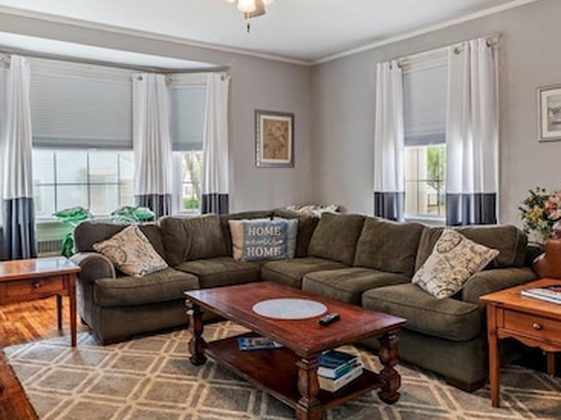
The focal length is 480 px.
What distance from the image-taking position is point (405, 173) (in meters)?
5.32

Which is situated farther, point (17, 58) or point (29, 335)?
point (17, 58)

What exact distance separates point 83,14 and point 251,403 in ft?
12.3

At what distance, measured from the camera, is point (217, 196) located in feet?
18.9

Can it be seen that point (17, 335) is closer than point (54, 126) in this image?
Yes

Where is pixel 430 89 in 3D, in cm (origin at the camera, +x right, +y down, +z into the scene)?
(153, -124, 488)

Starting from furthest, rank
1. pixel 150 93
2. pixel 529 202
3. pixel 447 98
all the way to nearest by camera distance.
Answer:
1. pixel 150 93
2. pixel 447 98
3. pixel 529 202

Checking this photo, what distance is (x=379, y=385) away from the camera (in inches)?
105

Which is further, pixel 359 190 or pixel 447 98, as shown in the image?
pixel 359 190

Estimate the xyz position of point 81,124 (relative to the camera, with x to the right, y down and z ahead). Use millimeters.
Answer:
(-2242, -975, 5438)

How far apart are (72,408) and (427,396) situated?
1981mm

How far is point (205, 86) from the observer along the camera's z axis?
5789 millimetres

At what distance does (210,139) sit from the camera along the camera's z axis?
18.7ft

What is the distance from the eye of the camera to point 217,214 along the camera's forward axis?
17.4 feet

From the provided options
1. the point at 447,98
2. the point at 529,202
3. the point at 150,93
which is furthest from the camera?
the point at 150,93

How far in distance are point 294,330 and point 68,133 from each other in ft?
13.2

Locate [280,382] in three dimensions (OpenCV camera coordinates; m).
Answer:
(0.00, 0.92, 2.64)

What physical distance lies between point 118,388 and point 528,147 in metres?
3.69

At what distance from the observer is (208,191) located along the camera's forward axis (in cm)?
574

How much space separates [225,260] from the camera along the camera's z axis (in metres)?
4.61

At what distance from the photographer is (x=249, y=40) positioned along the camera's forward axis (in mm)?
5333

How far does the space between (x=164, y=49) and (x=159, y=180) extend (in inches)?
59.5

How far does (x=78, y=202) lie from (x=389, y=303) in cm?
394
